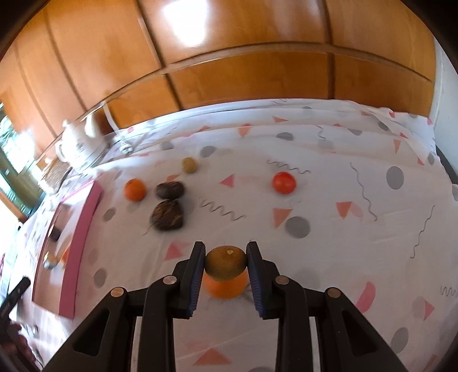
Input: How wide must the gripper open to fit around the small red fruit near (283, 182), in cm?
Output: about 3.1 cm
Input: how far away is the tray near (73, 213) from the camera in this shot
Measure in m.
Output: about 0.312 m
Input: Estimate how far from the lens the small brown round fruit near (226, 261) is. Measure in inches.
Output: about 4.2 in
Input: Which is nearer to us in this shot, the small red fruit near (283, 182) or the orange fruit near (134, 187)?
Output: the small red fruit
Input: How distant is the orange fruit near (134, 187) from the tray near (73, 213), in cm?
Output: about 23.8 cm
